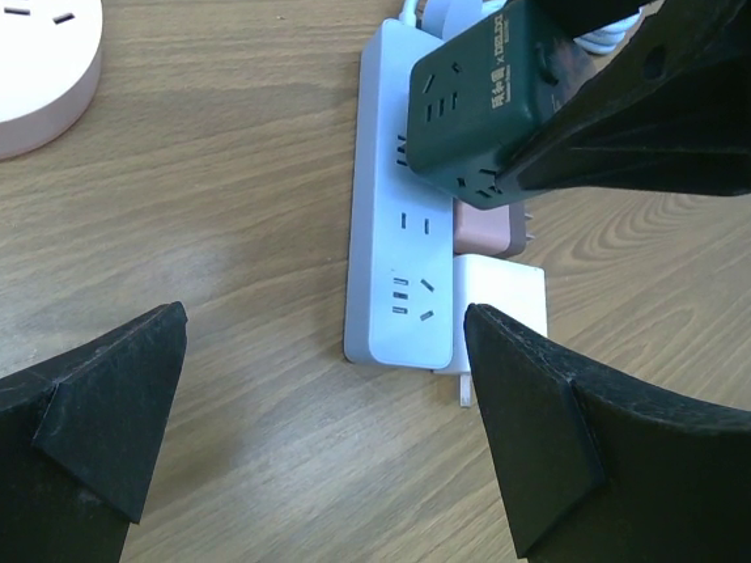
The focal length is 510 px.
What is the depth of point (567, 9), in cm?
19.3
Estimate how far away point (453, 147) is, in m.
0.188
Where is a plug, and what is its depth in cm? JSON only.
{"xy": [488, 87], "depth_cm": 17.9}
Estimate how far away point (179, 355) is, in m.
0.147
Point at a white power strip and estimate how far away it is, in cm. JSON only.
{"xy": [398, 322], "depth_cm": 21.8}
